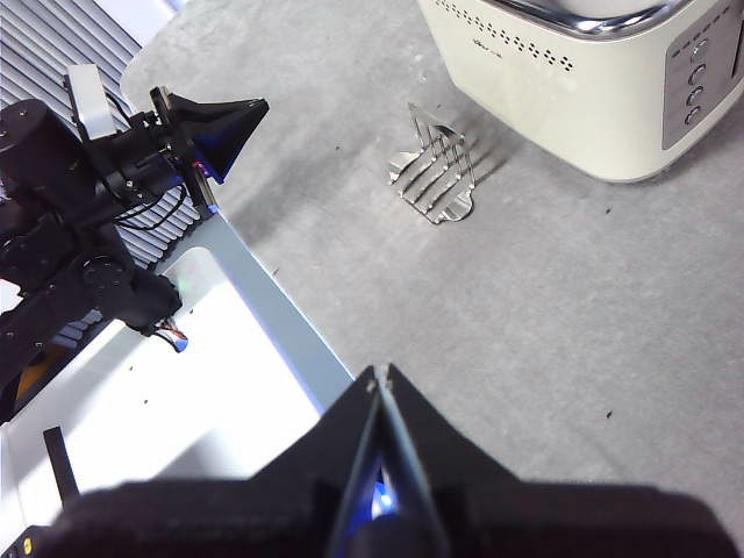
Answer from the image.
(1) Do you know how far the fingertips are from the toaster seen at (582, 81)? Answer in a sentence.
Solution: The straight-line distance between the gripper tips and the toaster seen at (582, 81) is 289 mm.
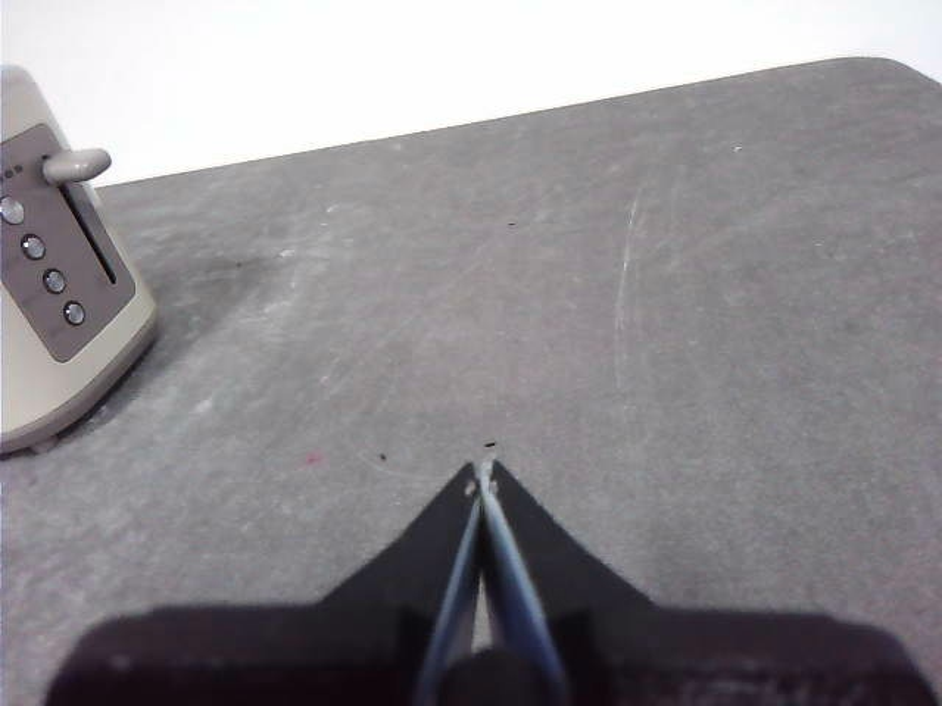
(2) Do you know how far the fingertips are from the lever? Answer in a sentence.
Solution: The straight-line distance between the gripper tips and the lever is 338 mm.
